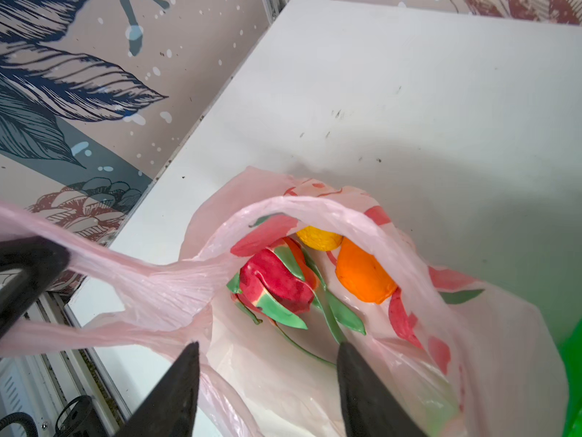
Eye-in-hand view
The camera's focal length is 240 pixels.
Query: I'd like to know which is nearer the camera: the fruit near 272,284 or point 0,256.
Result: Point 0,256
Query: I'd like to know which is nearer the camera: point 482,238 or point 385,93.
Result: Point 482,238
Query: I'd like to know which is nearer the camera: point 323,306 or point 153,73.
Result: Point 323,306
